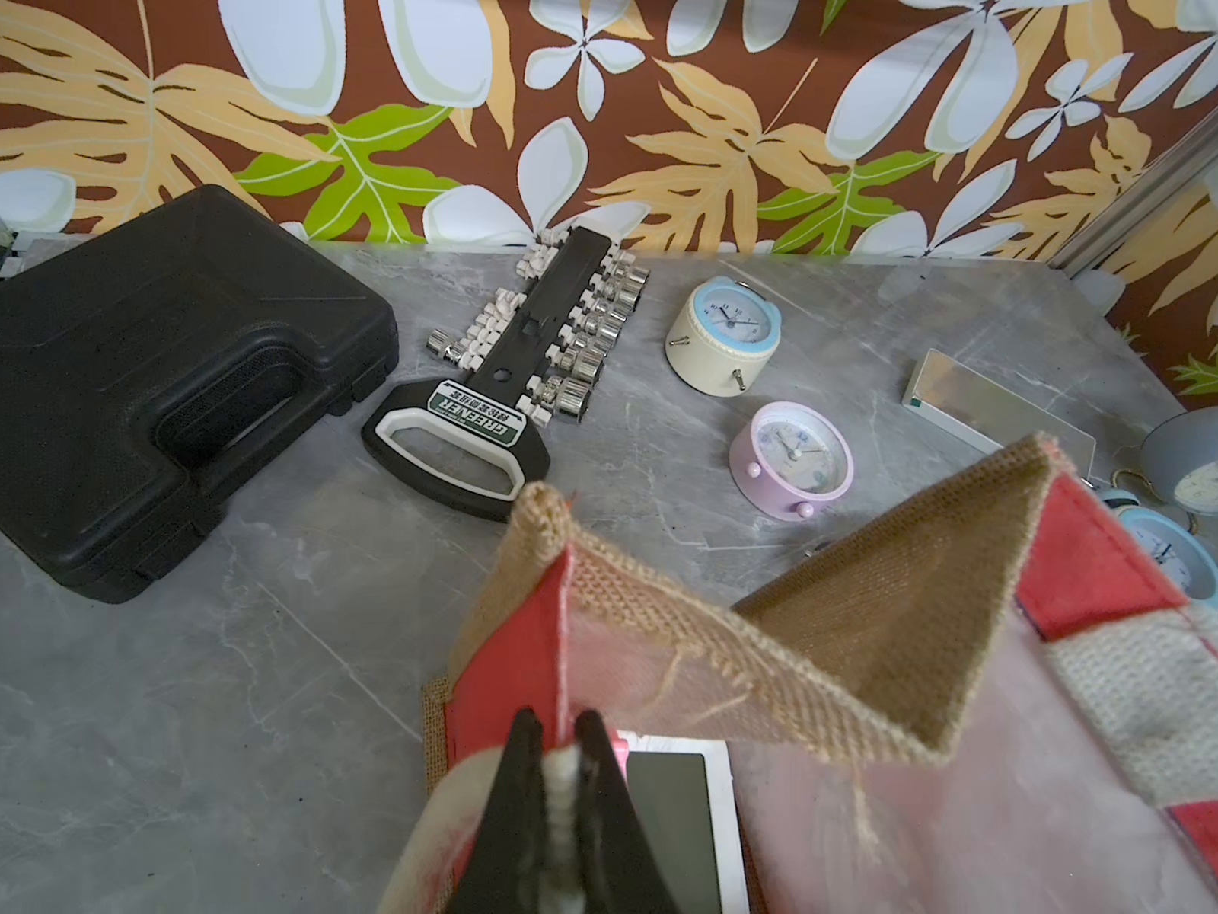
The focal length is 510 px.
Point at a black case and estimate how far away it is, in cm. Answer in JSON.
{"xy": [97, 394], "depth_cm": 28.2}
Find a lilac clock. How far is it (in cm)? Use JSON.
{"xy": [788, 452], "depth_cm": 40.2}
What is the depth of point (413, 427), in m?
0.376
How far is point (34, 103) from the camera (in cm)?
36.7
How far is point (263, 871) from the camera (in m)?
0.246
